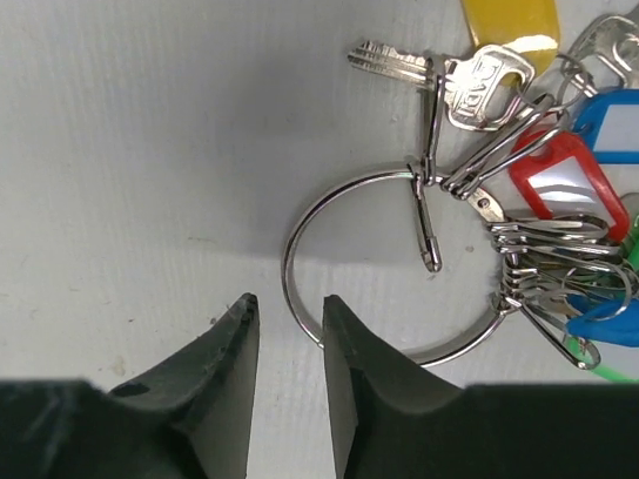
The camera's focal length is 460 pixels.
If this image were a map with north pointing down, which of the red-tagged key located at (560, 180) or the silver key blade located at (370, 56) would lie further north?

the red-tagged key

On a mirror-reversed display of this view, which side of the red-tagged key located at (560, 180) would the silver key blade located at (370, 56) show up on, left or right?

right

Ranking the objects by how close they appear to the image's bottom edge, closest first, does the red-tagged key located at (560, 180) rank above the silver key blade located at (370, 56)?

yes

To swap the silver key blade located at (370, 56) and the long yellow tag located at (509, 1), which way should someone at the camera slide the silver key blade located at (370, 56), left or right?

right

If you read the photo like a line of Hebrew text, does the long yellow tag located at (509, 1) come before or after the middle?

before

